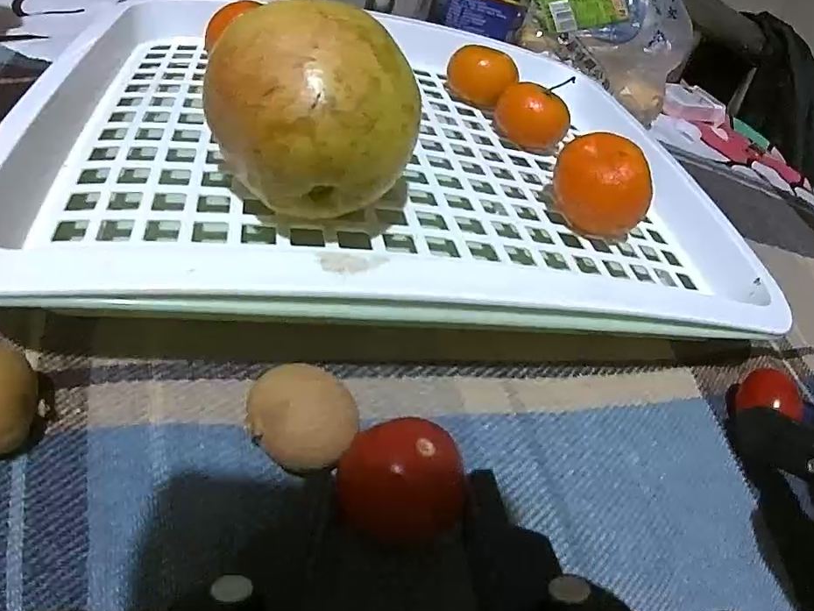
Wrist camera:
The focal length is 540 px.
If the large yellow fruit near (310,89) and the tomato near (403,470) were each laid flat in a case, which would need the longer case, the tomato near (403,470) or the large yellow fruit near (310,89)? The large yellow fruit.
Would a photo of the tomato near (403,470) taken from the same distance as one of the large yellow fruit near (310,89) show it larger? No.
